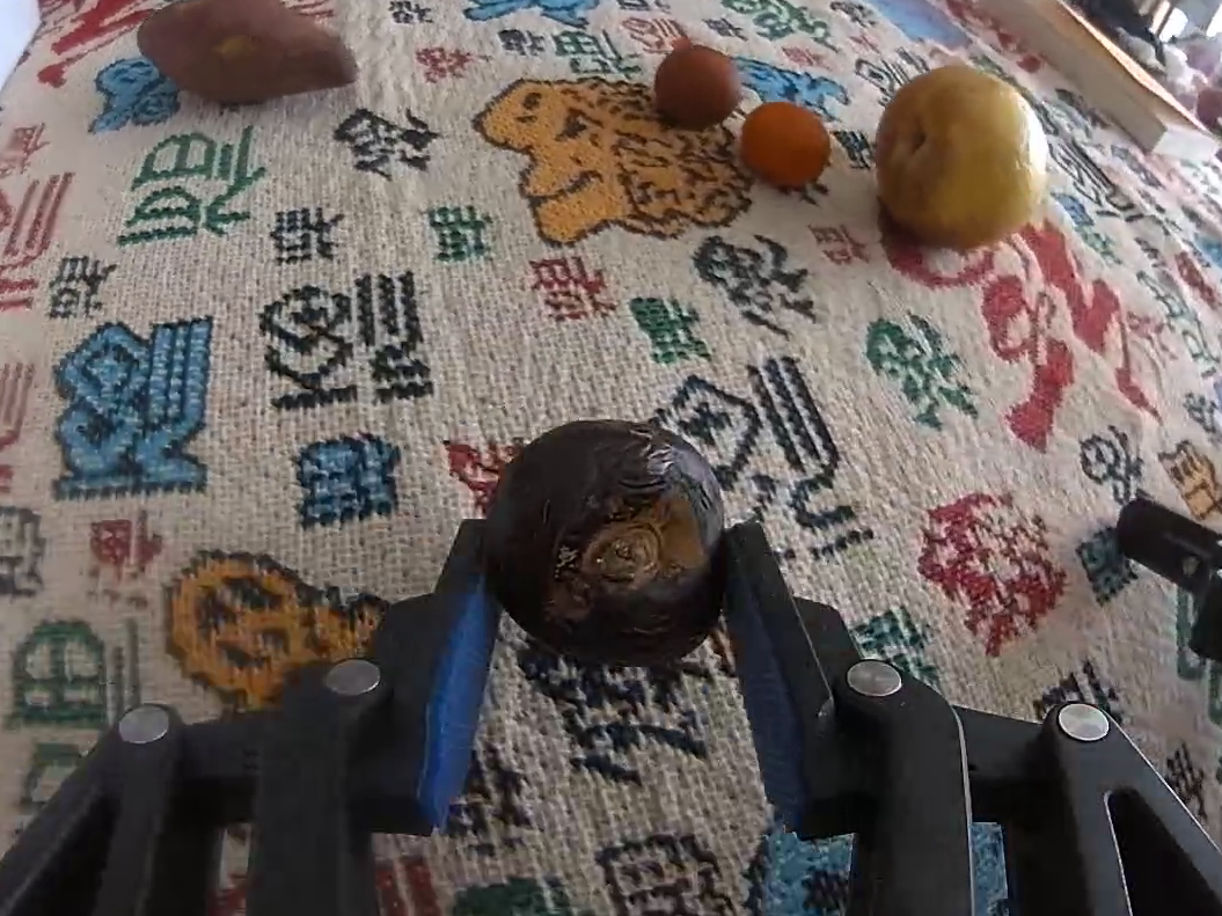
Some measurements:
Q1. How wide is the brown round fruit at column 606, row 520 from the gripper's point of view? Answer in a sentence.
A1. The real width of the brown round fruit at column 606, row 520 is roughly 3.5 cm.

Q2. which is nearer, the brown round fruit at column 606, row 520 or the big yellow pear at column 960, row 148
Answer in a sentence.
A2. The brown round fruit at column 606, row 520 and the big yellow pear at column 960, row 148 differ in depth, and the closer of them is the brown round fruit.

